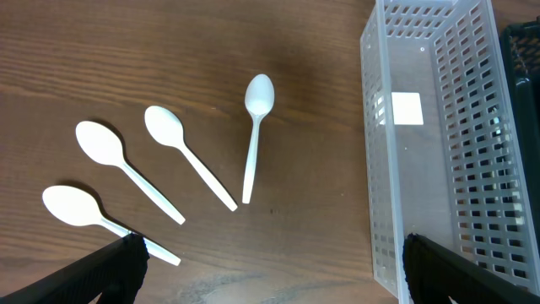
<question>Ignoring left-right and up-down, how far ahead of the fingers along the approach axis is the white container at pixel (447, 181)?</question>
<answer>Roughly 22.4 cm</answer>
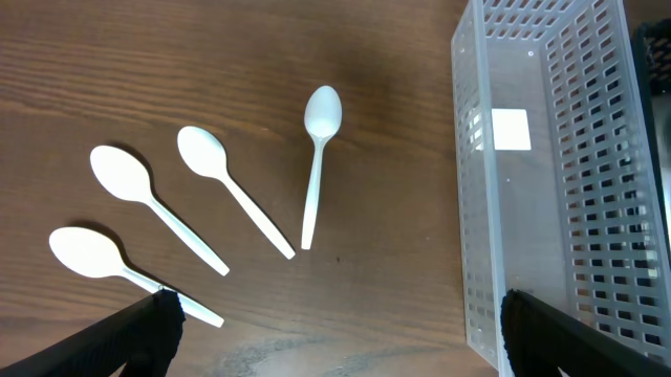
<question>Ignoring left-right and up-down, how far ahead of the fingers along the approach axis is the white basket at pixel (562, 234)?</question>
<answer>Roughly 21.2 cm</answer>
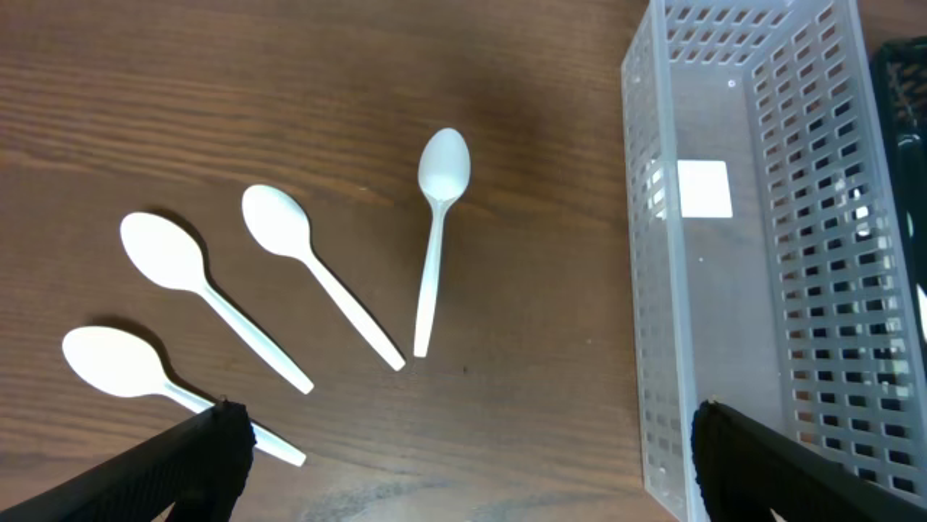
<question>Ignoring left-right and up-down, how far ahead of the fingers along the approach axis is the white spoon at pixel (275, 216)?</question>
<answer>Roughly 23.9 cm</answer>
